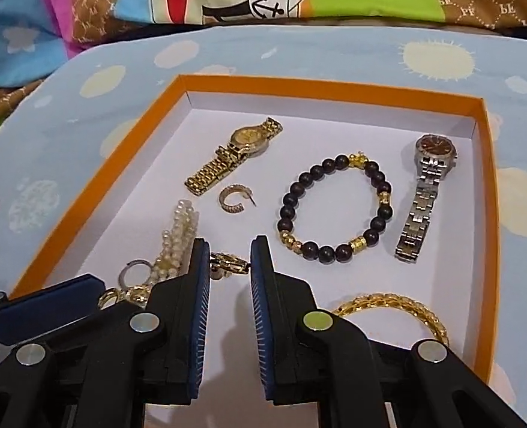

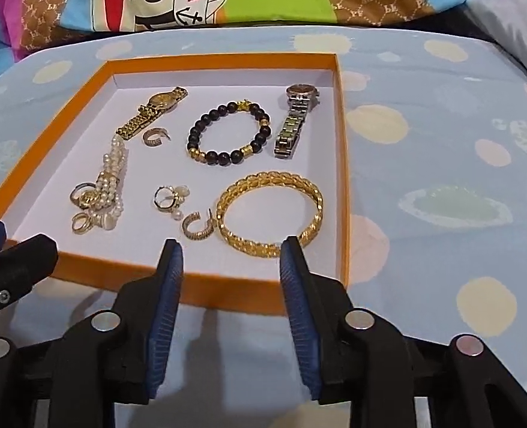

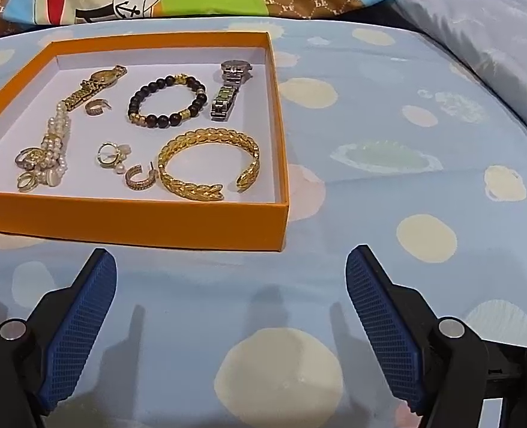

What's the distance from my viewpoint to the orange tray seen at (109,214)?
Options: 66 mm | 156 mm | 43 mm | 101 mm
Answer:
156 mm
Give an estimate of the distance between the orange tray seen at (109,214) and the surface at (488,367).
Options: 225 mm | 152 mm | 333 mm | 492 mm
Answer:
152 mm
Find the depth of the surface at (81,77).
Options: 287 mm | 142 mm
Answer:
287 mm
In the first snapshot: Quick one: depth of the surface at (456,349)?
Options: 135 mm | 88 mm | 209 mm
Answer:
135 mm
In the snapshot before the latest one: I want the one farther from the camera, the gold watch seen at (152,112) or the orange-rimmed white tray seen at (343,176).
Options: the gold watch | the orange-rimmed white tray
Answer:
the gold watch
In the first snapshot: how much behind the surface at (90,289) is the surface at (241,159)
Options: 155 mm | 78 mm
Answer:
78 mm
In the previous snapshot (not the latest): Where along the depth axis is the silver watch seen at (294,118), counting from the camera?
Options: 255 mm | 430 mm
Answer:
255 mm
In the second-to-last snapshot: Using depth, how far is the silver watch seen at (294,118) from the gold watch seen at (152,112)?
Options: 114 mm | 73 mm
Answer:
114 mm
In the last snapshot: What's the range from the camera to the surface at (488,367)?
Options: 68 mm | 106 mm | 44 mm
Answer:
68 mm
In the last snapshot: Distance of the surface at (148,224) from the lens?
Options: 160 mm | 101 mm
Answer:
160 mm
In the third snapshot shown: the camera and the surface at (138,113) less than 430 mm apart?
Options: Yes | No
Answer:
Yes
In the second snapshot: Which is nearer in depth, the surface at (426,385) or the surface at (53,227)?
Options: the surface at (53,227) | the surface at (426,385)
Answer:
the surface at (426,385)
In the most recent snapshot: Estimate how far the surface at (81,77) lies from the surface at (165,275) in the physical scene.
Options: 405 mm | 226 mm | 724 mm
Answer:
226 mm
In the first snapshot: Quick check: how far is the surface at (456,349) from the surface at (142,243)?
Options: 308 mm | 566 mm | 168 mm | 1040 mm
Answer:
168 mm
